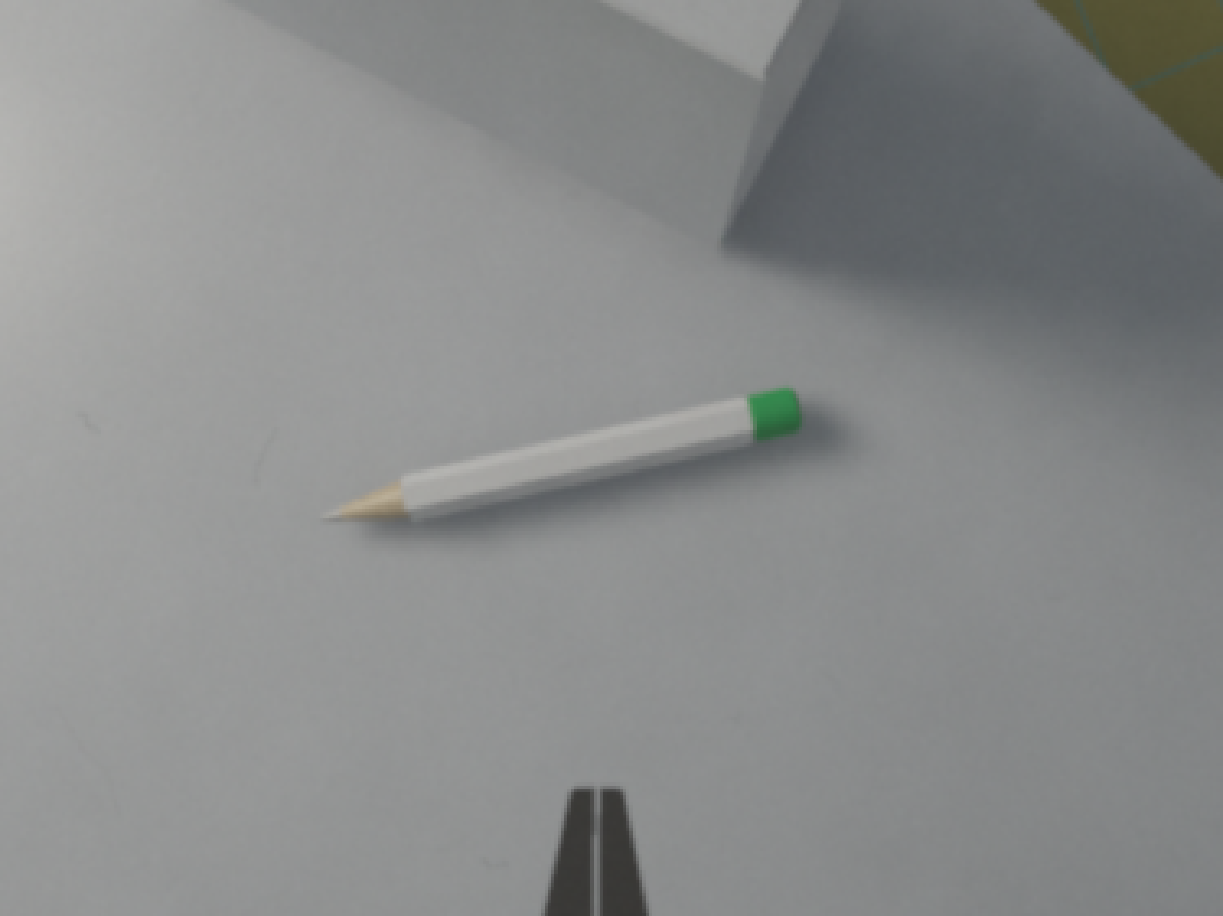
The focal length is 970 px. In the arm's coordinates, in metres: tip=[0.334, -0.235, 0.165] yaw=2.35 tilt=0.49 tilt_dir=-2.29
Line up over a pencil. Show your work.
Pencil: pixel (582, 458)
Spot straight below the gripper: (611, 710)
Error right in the image ≈ -0.005 m
Error up in the image ≈ 0.052 m
Image right, in the arm's axes = (cos(yaw), sin(yaw)) = (cos(2.35), sin(2.35)) = (-0.703, 0.711)
Image up, in the arm's axes = (-sin(yaw), cos(yaw)) = (-0.711, -0.703)
Move = error right × image right + error up × image up = -0.005 × (-0.703, 0.711) + 0.052 × (-0.711, -0.703) = (-0.033, -0.040) m
Target = tip + move = (0.334, -0.235) + (-0.033, -0.040) = (0.301, -0.275) m
Length of the move = √((-0.033)² + (-0.040)²) = 0.052 m
Already lined up (within 0.02 m)? 0.052 ≥ 0.02, so no
